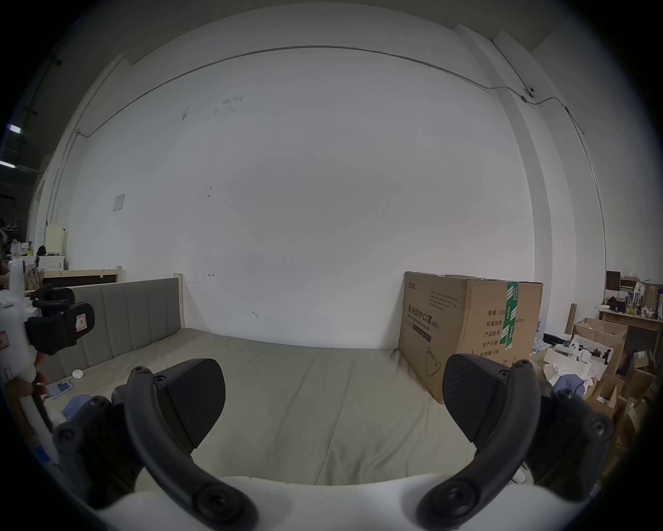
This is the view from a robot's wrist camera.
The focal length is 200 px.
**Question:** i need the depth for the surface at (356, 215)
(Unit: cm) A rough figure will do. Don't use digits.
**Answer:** one hundred seventeen centimetres

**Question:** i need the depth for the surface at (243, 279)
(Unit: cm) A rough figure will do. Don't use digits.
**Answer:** one hundred seventeen centimetres

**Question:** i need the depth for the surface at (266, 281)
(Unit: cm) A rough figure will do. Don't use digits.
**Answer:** one hundred seventeen centimetres

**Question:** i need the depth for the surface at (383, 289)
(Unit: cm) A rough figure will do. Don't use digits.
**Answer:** one hundred eighteen centimetres

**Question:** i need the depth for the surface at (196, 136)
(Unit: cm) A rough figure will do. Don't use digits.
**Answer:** one hundred sixteen centimetres

